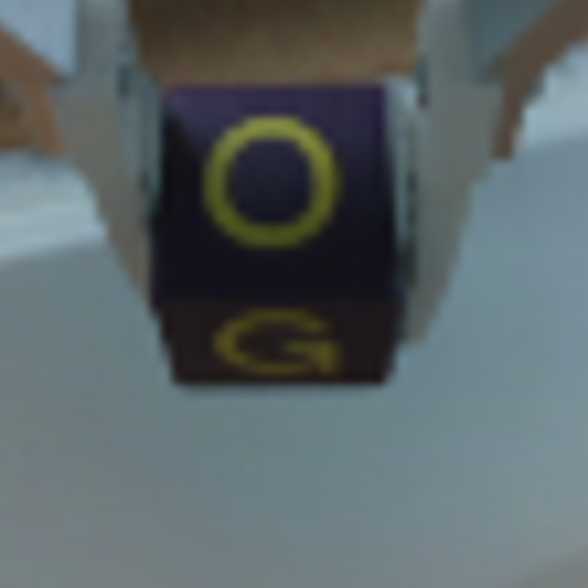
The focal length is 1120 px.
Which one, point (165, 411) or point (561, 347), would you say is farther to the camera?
point (561, 347)

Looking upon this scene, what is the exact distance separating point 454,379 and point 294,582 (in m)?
0.089

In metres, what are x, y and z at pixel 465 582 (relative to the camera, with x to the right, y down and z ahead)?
(0.064, 0.109, 0.425)

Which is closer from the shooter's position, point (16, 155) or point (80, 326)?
point (80, 326)

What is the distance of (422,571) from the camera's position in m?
0.412

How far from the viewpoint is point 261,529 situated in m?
0.373

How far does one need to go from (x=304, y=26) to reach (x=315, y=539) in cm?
23.7

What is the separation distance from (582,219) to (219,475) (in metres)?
0.150

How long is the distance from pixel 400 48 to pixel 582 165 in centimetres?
12.6

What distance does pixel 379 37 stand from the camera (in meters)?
0.484

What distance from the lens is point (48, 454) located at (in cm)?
32.8

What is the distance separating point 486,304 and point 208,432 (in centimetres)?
10.4

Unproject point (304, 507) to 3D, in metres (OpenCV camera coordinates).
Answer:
(0.004, 0.072, 0.377)

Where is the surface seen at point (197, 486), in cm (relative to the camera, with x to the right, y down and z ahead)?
(-3.0, 6.1, 35.5)

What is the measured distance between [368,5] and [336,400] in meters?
0.237

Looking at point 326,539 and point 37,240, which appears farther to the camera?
point 326,539

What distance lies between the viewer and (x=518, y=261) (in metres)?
0.377

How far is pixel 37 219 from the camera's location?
0.312 m

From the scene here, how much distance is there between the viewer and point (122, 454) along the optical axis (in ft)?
1.110

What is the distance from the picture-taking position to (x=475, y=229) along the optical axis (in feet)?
1.197

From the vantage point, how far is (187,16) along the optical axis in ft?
1.712
